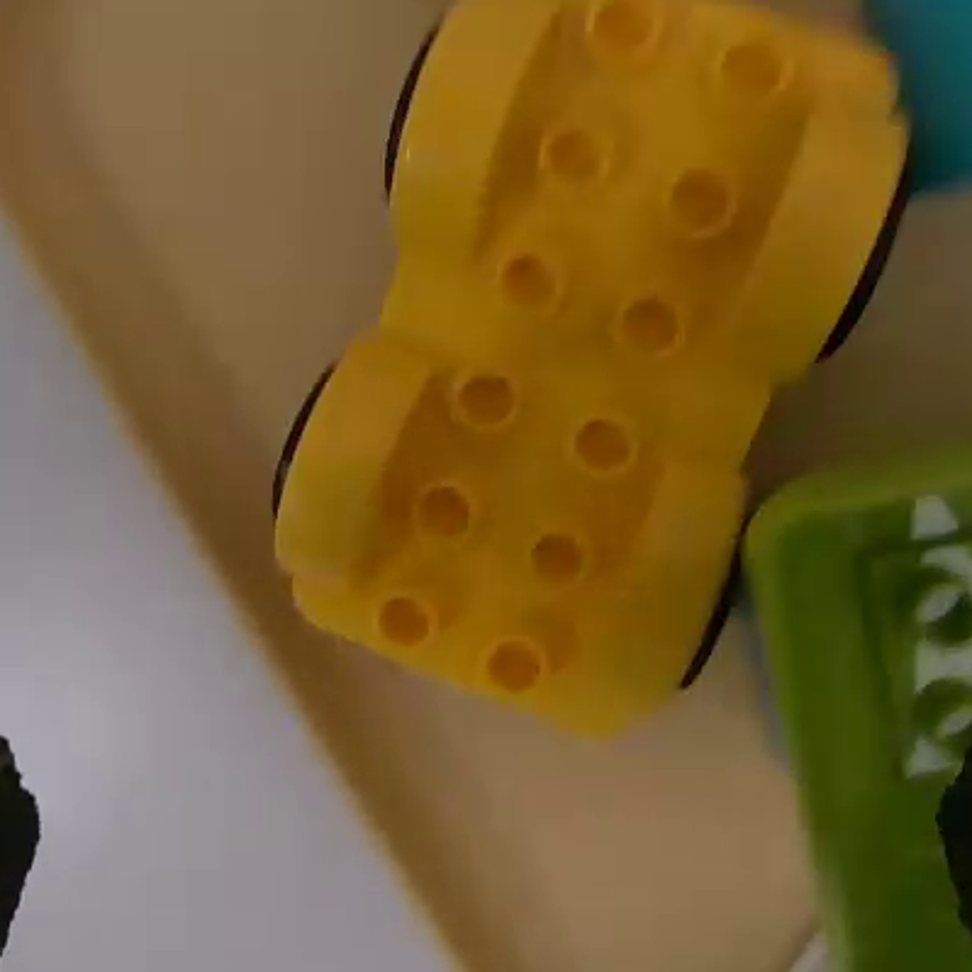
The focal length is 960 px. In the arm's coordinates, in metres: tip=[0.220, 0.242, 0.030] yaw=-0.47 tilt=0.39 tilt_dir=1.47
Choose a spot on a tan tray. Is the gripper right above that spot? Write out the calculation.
Tan tray: at (205, 123)
Going straight down, the gripper lands at: (516, 694)
Offset right in the image ~ -0.051 m
Offset up in the image ~ 0.081 m
Image right, in the arm's axes = (cos(yaw), sin(yaw)) = (cos(-0.47), sin(-0.47)) = (0.892, -0.453)
Image up, in the arm's axes = (-sin(yaw), cos(yaw)) = (0.453, 0.892)
Move = offset right * image right + offset up * image up = -0.051 * (0.892, -0.453) + 0.081 * (0.453, 0.892) = (-0.009, 0.095) m
Target = tip + move = (0.220, 0.242) + (-0.009, 0.095) = (0.211, 0.337) m
Distance to move = sqrt((-0.009)**2 + 0.095**2) = 0.095 m
Lined up (within 0.02 m)? 0.095 >= 0.02, so no
